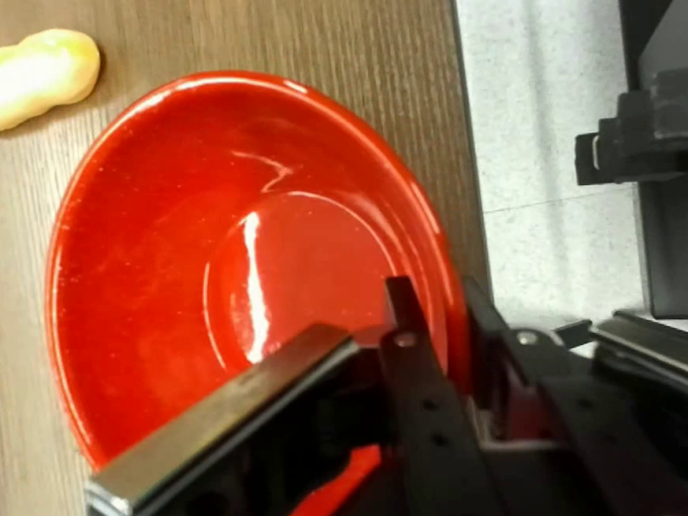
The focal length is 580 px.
The distance from the camera to the bowl @ 209,231 is 22 cm.
Relative to the camera, the surface at 473,206 sits at a depth of 22 cm.
Checking the surface at 515,369 against the surface at 181,368, the farther from the camera turns out to be the surface at 181,368.
The surface at 337,339 appears at a camera distance of 12 cm.
The picture puts the surface at 511,185 at a depth of 91 cm.
From where the picture was taken, the surface at 152,85 is about 27 cm away.
